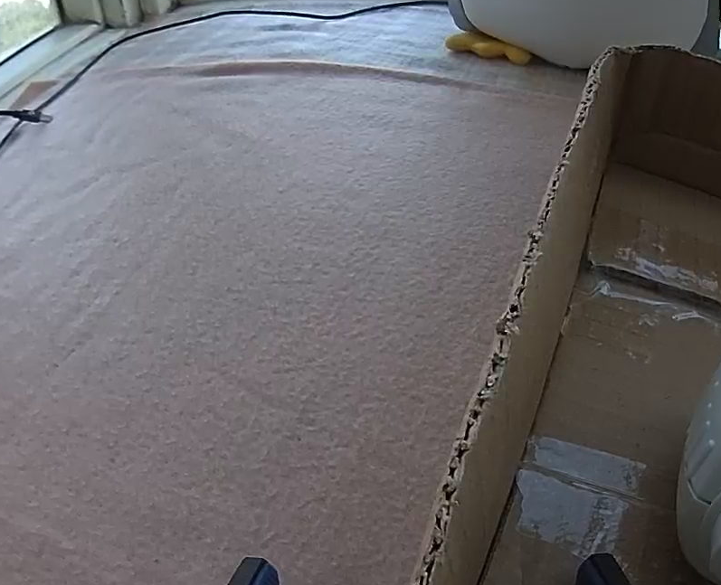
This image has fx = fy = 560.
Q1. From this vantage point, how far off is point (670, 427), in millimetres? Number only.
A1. 135

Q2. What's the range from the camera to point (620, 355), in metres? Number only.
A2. 0.154

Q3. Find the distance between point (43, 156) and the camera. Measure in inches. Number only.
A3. 11.9

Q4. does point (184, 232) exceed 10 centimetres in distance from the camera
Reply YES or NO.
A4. YES

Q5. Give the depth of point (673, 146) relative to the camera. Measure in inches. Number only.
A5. 8.3

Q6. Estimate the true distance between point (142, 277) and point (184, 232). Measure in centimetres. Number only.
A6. 2.7

